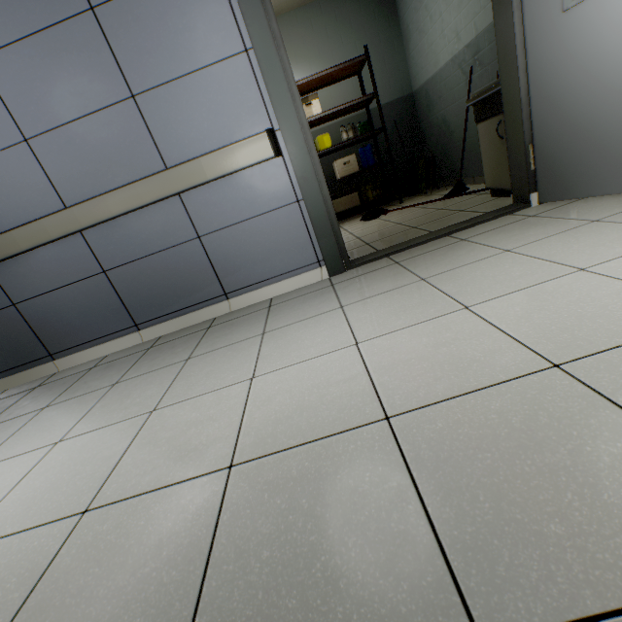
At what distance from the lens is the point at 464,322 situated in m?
1.26

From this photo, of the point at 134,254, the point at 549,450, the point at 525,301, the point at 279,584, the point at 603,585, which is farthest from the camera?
the point at 134,254

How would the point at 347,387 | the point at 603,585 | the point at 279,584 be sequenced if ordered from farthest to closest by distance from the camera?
the point at 347,387
the point at 279,584
the point at 603,585

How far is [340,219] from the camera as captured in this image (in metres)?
6.02

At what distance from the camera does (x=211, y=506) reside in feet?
2.77

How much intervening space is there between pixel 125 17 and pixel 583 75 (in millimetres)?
2802

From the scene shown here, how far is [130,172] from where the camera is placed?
7.34 feet

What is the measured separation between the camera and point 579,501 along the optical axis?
0.57m

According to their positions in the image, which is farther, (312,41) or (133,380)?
(312,41)

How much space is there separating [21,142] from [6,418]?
1876 millimetres

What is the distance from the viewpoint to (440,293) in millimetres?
1576

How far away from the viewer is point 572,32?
1.79 metres

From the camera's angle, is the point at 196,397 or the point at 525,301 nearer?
the point at 525,301

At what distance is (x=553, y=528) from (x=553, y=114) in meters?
2.51

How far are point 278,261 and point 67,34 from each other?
193cm

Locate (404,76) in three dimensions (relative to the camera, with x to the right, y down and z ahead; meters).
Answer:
(1.59, -3.99, 5.29)

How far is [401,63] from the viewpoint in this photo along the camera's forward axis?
522 cm

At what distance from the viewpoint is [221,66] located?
2049 millimetres

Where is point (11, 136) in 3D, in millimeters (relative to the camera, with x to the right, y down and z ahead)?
(-2052, -1194, 2129)

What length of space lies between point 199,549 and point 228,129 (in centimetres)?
235

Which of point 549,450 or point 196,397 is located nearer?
point 549,450

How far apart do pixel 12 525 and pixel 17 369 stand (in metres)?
2.30

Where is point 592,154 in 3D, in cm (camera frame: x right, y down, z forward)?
(177, -99, 196)
